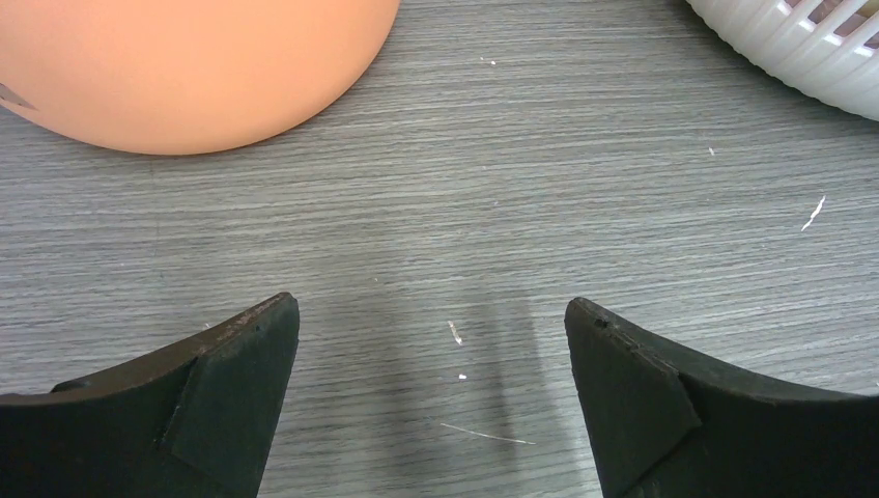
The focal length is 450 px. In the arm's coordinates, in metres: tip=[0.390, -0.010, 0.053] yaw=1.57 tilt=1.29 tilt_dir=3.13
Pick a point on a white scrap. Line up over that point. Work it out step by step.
White scrap: at (816, 212)
Where the gripper would land: (429, 332)
Offset right in the picture ≈ 0.188 m
Offset up in the picture ≈ 0.061 m
Picture right, in the arm's axes = (cos(yaw), sin(yaw)) = (cos(1.57), sin(1.57)) = (0.001, 1.000)
Picture up, in the arm's axes = (-sin(yaw), cos(yaw)) = (-1.000, 0.001)
Move = offset right × picture right + offset up × picture up = 0.188 × (0.001, 1.000) + 0.061 × (-1.000, 0.001) = (-0.061, 0.188) m
Goal = tip + move = (0.390, -0.010) + (-0.061, 0.188) = (0.329, 0.178) m
Length of the move = √((-0.061)² + 0.188²) = 0.198 m
Lined up before moving (within 0.02 m)? 0.198 ≥ 0.02, so no
